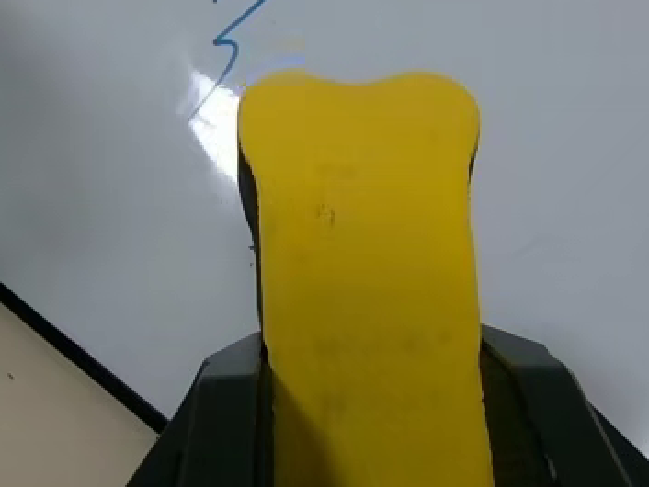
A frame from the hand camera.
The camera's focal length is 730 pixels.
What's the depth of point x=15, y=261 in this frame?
about 21.1 cm
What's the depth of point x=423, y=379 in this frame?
about 8.3 cm
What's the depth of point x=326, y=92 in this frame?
about 10.0 cm
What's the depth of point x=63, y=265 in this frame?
about 20.6 cm
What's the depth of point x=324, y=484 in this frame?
about 7.9 cm
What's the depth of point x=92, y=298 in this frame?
about 20.1 cm
